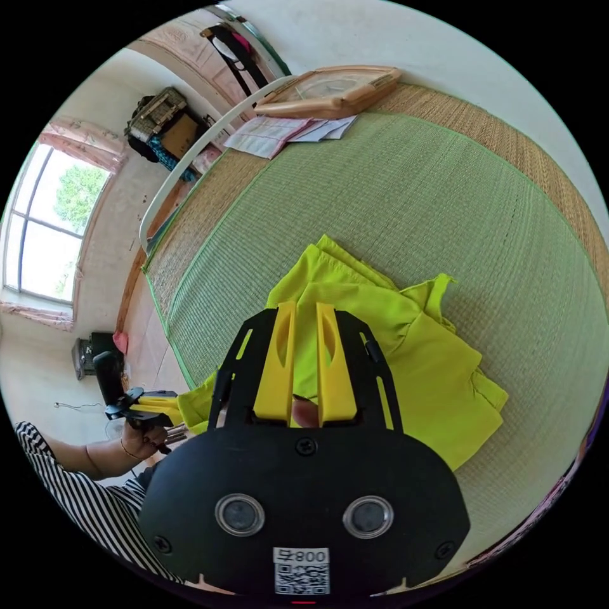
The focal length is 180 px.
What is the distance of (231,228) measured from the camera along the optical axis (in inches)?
14.32

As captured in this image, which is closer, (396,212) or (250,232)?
(396,212)

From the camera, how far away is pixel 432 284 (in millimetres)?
177

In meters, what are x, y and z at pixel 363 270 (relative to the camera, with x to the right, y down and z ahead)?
(0.072, -0.050, 0.222)

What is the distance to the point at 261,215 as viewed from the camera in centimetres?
33.5

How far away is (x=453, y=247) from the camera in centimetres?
19.5

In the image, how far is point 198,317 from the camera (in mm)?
355

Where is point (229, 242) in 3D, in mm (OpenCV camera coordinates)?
(-172, -146, 356)

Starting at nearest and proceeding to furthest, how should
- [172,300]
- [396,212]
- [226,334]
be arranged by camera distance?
[396,212] < [226,334] < [172,300]

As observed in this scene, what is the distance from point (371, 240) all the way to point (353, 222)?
1.75 inches

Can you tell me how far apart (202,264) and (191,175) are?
213.8 cm

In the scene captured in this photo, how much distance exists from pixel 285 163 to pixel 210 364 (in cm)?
47.8

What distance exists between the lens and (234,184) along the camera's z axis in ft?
1.318

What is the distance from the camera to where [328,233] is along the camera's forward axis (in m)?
0.272

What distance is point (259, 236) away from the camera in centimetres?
32.7

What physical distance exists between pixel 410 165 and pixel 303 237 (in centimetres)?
24.5

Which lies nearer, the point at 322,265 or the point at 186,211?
the point at 322,265

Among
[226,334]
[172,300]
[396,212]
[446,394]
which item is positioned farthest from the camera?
[172,300]

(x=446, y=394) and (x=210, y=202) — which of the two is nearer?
(x=446, y=394)

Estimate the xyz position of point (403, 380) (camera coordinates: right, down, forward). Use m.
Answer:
(0.115, 0.086, 0.186)

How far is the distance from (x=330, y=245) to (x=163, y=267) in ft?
1.821

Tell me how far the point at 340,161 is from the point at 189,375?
1.828 feet

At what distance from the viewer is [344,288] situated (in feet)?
0.699
